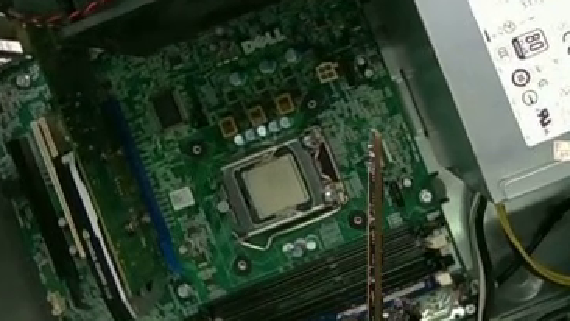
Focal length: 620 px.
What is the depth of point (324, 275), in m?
0.366
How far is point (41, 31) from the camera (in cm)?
31.6
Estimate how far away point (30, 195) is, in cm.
37.1
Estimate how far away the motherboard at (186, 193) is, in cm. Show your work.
Physical span: about 24.3 cm
Edge pixels: (28, 247), (406, 119)
Span in pixels = sqrt((406 - 28)^2 + (247 - 119)^2) = 399 px
Depth = focal length * physical span / span in pixels = 620 * 24.3 / 399 = 37.8 cm
